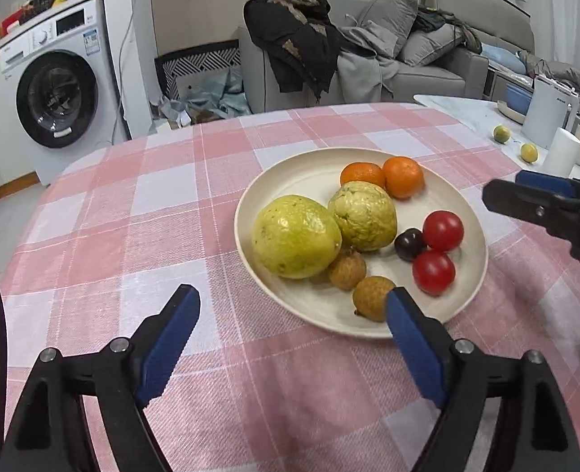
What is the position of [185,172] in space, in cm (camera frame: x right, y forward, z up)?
(-11.6, 28.6, 6.9)

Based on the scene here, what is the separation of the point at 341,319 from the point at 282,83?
0.951 meters

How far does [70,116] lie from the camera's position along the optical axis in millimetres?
880

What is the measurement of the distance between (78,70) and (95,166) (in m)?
0.938

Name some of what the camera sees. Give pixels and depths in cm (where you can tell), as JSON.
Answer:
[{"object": "dark plum", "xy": [410, 244], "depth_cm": 18.1}, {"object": "cream plate", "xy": [300, 175], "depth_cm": 25.5}, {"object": "washing machine", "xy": [57, 98]}]

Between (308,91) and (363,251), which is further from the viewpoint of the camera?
(308,91)

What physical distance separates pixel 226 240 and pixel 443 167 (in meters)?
0.262

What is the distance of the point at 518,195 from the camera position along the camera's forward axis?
0.108 m

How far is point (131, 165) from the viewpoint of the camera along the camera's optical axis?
0.303 m

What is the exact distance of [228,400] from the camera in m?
0.132

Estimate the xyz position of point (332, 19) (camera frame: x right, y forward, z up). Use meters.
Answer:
(0.265, 1.295, 1.319)

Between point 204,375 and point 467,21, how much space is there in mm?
2693

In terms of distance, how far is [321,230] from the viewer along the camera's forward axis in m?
0.154

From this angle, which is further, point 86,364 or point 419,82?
point 419,82

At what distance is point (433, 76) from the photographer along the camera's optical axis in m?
1.078

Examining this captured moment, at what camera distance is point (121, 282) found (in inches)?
7.26

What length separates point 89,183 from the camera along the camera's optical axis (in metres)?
0.280
